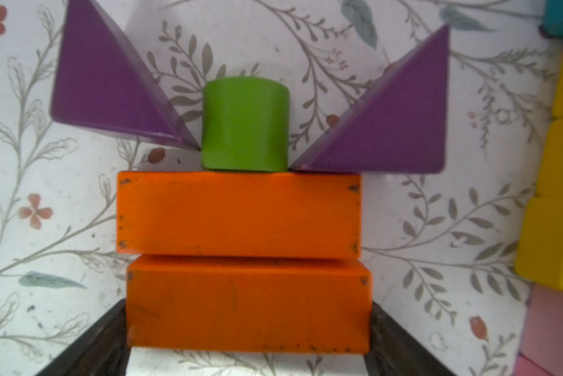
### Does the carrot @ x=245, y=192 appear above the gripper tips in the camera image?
Yes.

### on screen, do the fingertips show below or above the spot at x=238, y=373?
Above.

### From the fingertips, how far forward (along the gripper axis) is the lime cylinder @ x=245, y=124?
About 19 mm.

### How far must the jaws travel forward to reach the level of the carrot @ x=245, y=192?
About 11 mm.

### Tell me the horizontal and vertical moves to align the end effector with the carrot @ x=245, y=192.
Left 1 mm / up 47 mm.

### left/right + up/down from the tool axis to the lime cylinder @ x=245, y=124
Left 1 mm / up 68 mm.

